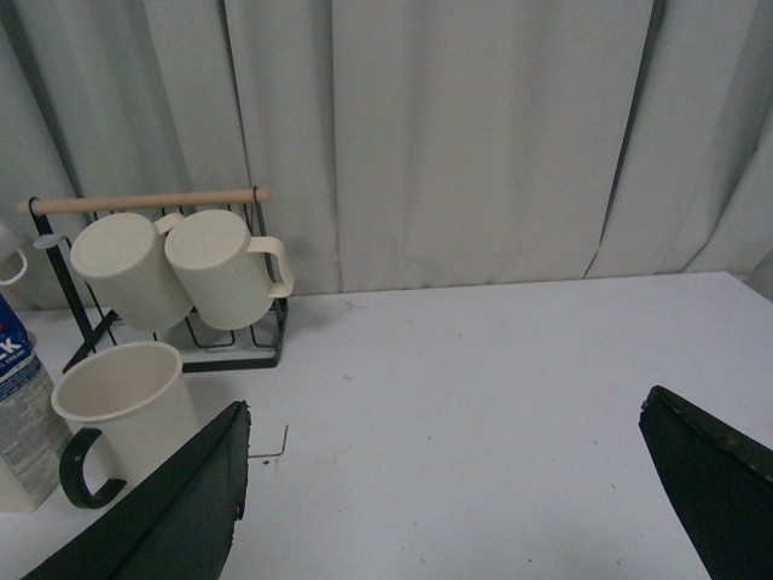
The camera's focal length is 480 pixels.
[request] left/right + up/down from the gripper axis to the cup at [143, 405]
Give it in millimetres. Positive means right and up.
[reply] [-189, -177]
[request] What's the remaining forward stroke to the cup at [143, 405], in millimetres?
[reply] 189
